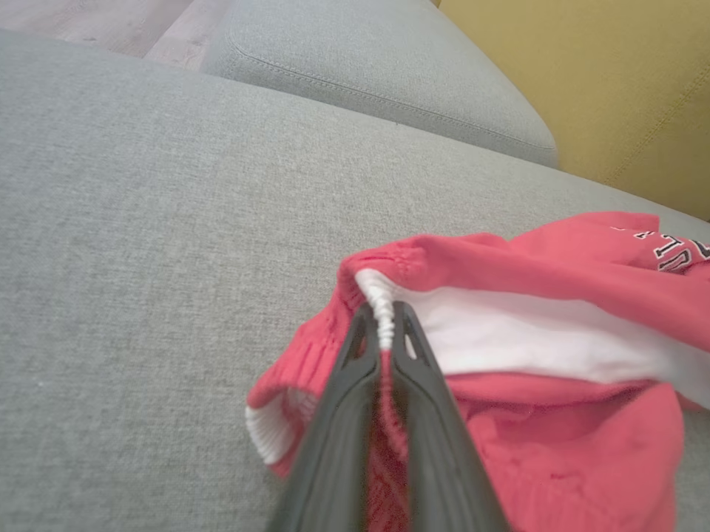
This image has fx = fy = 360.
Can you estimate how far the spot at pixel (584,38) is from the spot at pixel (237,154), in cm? 71.9cm
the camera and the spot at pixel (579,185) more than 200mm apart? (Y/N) Y
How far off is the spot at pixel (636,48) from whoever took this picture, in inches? 20.4in
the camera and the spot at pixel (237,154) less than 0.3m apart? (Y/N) Y
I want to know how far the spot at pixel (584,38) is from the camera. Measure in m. 0.618m
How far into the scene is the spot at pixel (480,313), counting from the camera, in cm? 12.2cm
